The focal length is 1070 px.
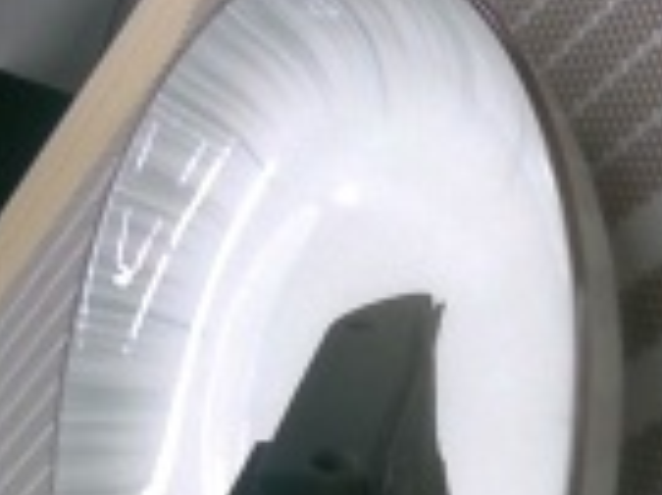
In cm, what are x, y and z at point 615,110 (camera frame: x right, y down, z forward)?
(5.0, -2.4, 18.3)

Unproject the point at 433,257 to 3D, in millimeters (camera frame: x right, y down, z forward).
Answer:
(21, 2, 214)

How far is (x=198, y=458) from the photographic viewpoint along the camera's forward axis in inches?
10.35

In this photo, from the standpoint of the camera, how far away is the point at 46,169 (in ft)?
1.386

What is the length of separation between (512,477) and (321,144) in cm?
8.9

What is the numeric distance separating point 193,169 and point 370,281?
0.058 meters

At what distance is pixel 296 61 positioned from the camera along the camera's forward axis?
9.37 inches

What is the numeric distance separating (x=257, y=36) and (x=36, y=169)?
0.213 m

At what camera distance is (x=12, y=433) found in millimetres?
406

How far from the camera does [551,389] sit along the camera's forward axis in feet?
0.595

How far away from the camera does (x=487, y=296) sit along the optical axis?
0.200 metres

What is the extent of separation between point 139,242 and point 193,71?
0.150 feet

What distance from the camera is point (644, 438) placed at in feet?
0.545

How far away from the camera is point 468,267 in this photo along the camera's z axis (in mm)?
206

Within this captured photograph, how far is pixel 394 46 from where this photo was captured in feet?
0.708

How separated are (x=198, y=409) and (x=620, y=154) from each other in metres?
0.130

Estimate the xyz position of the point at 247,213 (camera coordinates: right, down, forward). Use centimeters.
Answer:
(-1.8, -0.8, 25.6)

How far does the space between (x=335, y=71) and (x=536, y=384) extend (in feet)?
0.277
